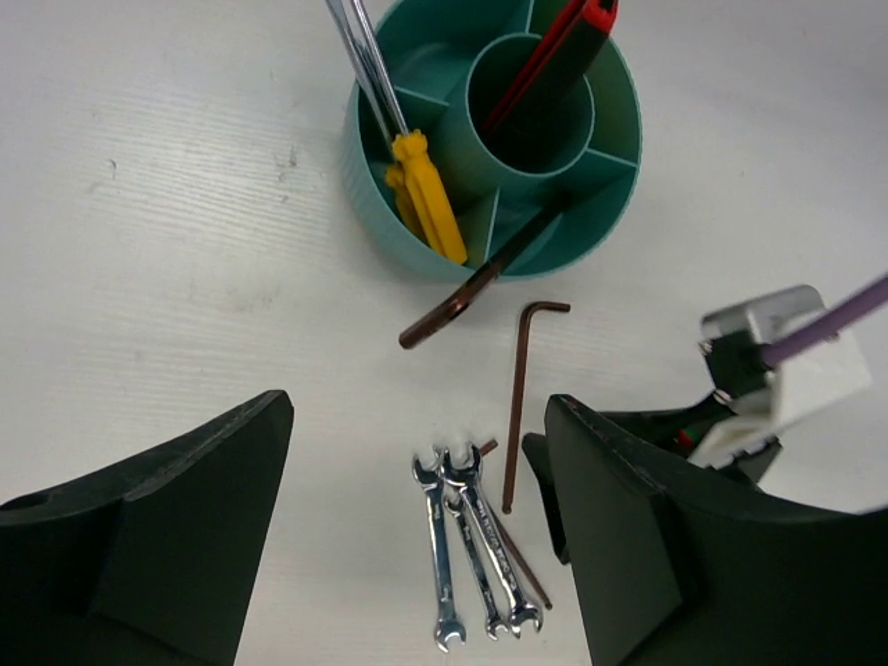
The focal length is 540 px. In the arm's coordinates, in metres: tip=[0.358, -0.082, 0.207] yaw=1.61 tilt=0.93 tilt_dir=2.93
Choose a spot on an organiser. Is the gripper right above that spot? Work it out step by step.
Organiser: at (451, 52)
Going straight down, the gripper lands at: (332, 371)
Offset right in the picture ≈ 0.066 m
Offset up in the picture ≈ 0.191 m
Picture right, in the arm's axes = (cos(yaw), sin(yaw)) = (cos(1.61), sin(1.61)) = (-0.039, 0.999)
Picture up, in the arm's axes = (-sin(yaw), cos(yaw)) = (-0.999, -0.039)
Move = offset right · picture right + offset up · picture up = 0.066 · (-0.039, 0.999) + 0.191 · (-0.999, -0.039) = (-0.193, 0.058) m
Goal = tip + move = (0.358, -0.082) + (-0.193, 0.058) = (0.165, -0.024) m
Distance to move = √((-0.193)² + 0.058²) = 0.202 m
Lined up (within 0.02 m)? 0.202 ≥ 0.02, so no
